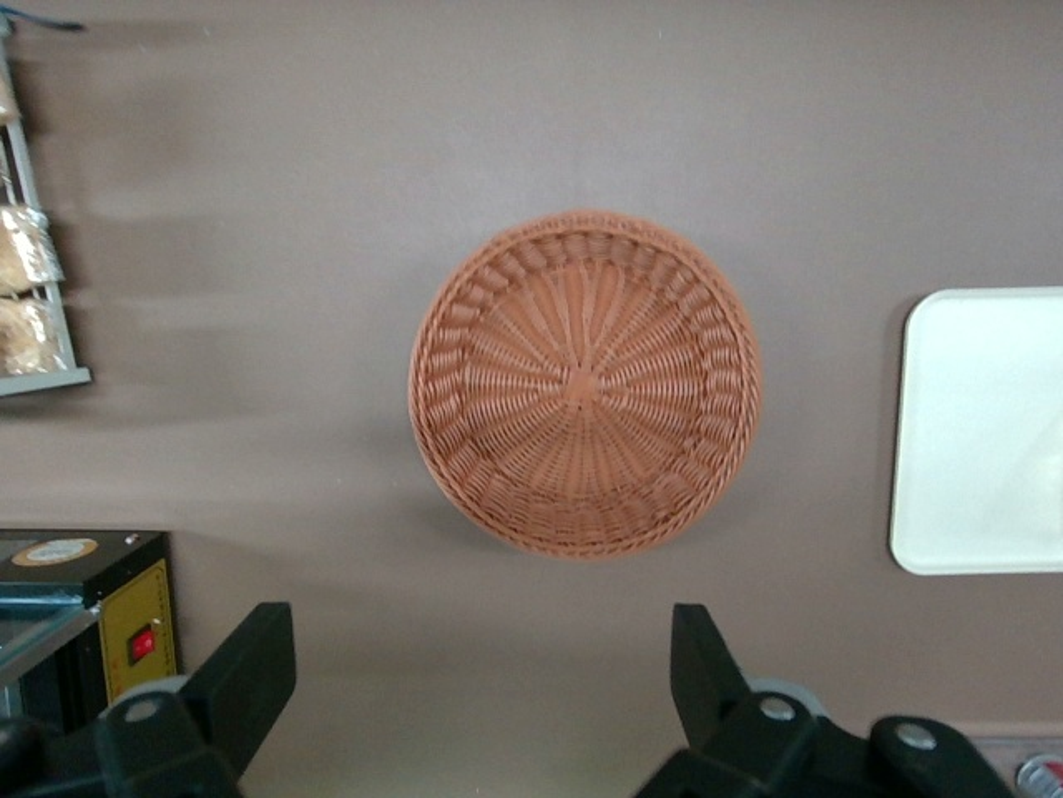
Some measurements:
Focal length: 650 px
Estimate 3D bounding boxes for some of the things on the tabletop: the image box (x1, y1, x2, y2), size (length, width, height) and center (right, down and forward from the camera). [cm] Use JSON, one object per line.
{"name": "round wicker basket", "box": [410, 211, 761, 559], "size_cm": [28.4, 28.4, 5.7], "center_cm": [4.6, -1.0, 56.5]}

